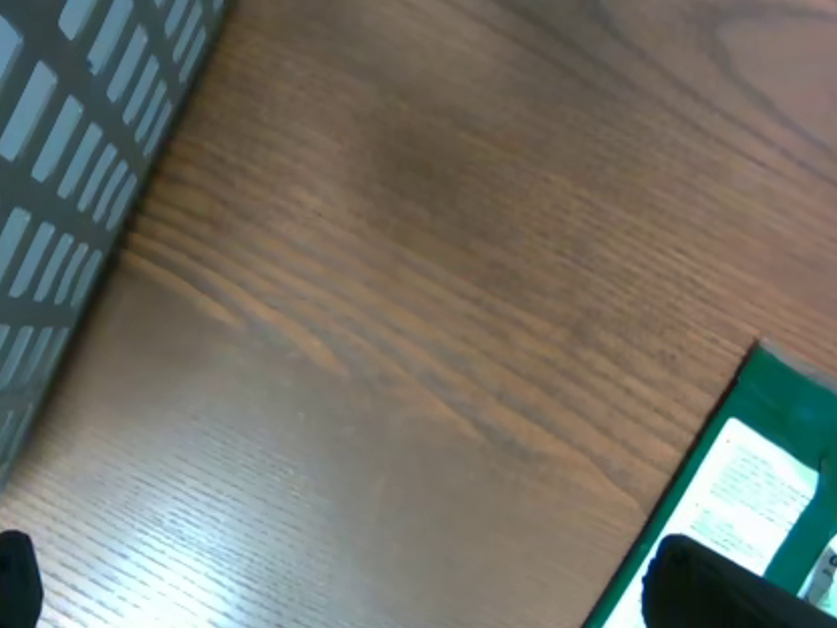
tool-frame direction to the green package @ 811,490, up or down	down
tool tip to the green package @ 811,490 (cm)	33
